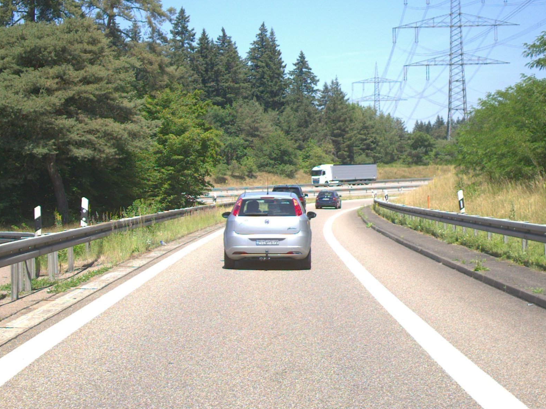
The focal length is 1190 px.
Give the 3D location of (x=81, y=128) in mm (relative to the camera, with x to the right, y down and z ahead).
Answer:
(-7744, -3050, 48050)

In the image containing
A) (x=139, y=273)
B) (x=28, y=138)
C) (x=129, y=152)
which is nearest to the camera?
(x=139, y=273)

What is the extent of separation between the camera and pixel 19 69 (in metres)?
48.9

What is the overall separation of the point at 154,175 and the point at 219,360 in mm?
45008

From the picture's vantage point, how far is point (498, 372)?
392 inches

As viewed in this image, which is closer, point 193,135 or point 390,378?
point 390,378

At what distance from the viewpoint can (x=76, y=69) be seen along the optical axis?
4779 centimetres

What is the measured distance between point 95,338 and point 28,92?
37.3 metres

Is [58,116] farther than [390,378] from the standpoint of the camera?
Yes

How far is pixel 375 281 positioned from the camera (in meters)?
19.6

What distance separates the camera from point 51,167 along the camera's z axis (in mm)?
49962

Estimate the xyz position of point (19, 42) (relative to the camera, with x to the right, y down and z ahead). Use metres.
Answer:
(-10.85, -6.93, 51.01)

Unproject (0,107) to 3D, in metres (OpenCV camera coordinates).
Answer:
(-10.26, -3.64, 44.69)

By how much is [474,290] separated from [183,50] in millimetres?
48530

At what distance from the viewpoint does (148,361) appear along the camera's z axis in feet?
34.1

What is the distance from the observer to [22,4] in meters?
54.0

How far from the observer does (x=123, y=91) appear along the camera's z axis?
174ft

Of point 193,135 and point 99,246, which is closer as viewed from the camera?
point 99,246

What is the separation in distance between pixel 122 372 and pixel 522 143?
4513 centimetres

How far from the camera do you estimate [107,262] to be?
943 inches

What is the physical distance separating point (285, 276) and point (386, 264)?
4.05 metres

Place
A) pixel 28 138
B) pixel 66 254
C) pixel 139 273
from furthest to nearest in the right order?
1. pixel 28 138
2. pixel 66 254
3. pixel 139 273

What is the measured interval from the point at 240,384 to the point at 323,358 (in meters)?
1.68
